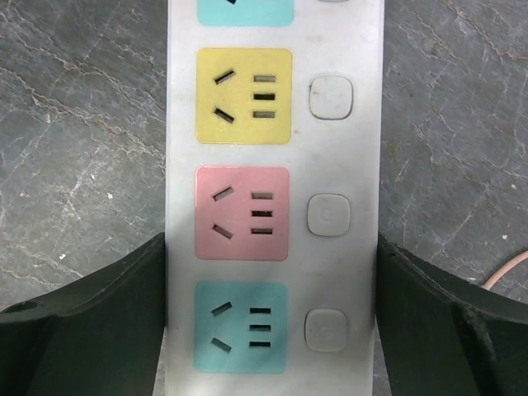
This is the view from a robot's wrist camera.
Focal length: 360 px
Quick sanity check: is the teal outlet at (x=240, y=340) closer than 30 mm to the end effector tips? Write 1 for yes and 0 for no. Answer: 0
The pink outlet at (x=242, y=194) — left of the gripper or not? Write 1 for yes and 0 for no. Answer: 1
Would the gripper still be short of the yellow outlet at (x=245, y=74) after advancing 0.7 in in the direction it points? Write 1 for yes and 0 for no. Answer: 1
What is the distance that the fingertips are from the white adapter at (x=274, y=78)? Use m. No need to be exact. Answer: 0.06
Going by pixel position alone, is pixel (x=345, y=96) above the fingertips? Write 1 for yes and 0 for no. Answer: 1
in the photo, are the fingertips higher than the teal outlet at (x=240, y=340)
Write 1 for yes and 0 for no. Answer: 1
